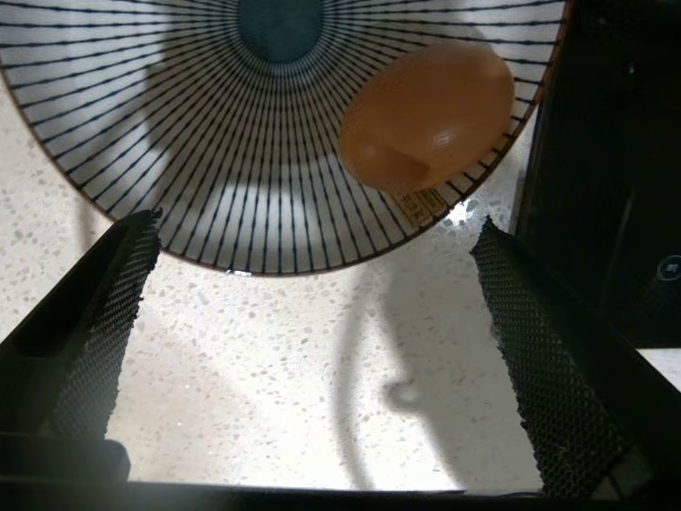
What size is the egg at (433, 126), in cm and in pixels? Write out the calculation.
Actual size ~ 4.2 cm
Edge pixels: (387, 66), (467, 169)
Size in pixels = sqrt((467 - 387)**2 + (169 - 66)**2) = 130 px
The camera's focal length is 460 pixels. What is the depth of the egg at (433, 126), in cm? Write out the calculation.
Distance from the camera = focal length * actual size / size in pixels = 460 * 4.2 / 130 = 14.9 cm
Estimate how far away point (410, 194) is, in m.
0.164
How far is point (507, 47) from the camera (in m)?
0.150
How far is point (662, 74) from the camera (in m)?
0.168
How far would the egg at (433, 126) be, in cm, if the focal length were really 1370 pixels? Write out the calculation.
Distance from the camera = focal length * actual size / size in pixels = 1370 * 4.2 / 130 = 44.3 cm
